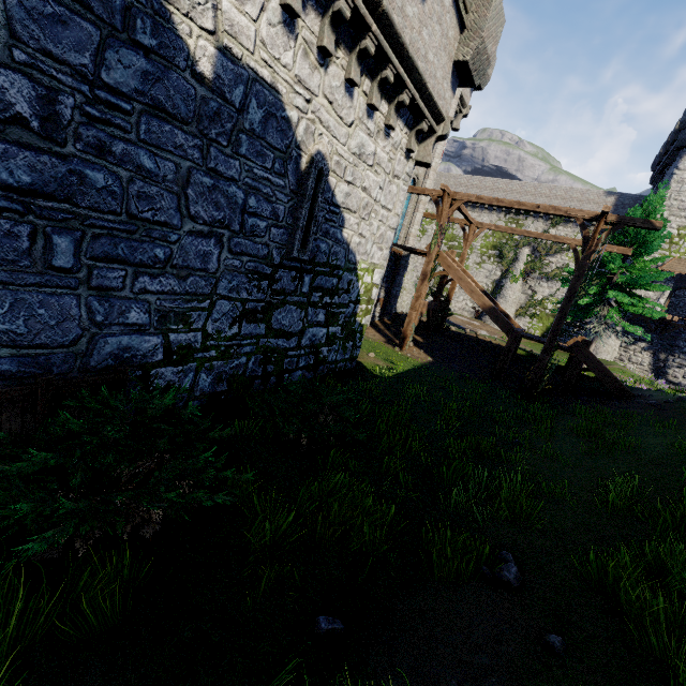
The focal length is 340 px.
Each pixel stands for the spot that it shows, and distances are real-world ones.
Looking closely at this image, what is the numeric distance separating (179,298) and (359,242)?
18.5 ft

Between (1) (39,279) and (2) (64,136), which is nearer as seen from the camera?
(2) (64,136)

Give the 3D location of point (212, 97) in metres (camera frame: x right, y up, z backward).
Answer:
(-1.96, 3.71, -5.17)

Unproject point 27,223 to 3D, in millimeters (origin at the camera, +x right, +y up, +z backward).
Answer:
(-3654, 1384, -3971)

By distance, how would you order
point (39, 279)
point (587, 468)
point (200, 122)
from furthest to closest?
point (587, 468), point (200, 122), point (39, 279)

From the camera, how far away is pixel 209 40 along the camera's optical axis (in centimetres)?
487

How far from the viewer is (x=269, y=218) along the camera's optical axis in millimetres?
6887

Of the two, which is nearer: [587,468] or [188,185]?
[188,185]

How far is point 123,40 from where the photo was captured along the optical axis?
13.5 feet

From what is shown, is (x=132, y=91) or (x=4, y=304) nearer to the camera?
(x=4, y=304)

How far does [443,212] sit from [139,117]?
13.9 meters

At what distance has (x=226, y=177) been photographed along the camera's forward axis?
5.82m

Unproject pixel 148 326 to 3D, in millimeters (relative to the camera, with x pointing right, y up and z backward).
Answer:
(-3175, 271, -5598)

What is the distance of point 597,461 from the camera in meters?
8.20

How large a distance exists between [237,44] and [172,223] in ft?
9.43

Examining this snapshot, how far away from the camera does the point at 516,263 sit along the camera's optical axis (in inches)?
1540

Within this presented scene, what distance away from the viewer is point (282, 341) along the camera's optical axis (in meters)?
8.60

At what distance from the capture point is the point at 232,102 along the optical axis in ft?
17.9

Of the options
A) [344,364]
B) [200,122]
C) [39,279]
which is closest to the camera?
[39,279]

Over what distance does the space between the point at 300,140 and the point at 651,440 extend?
11.8 metres

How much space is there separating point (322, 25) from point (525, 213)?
39.7 metres

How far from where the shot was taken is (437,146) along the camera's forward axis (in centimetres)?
2012

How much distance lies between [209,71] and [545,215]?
41992mm
